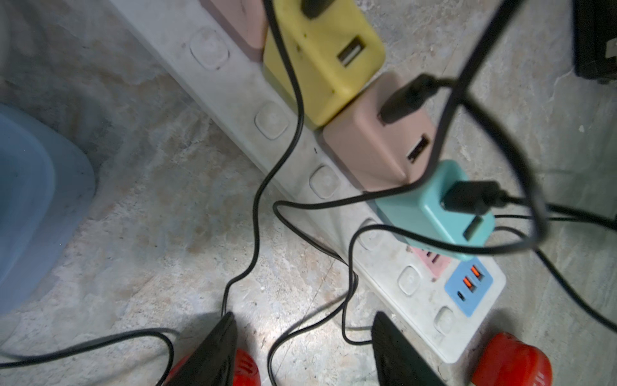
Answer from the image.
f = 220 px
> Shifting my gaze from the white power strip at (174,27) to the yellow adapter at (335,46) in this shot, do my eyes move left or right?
Right.
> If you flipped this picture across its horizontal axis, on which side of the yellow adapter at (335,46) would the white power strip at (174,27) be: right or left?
Left.
